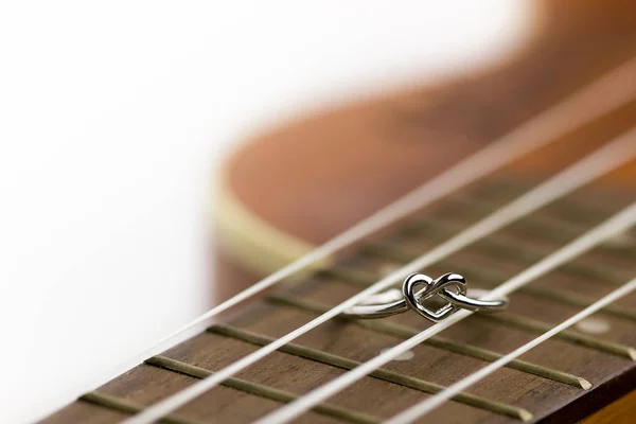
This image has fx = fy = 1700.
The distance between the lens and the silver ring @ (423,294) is 21 cm.
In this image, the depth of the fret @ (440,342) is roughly 21 cm.
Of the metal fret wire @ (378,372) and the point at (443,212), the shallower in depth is the metal fret wire @ (378,372).
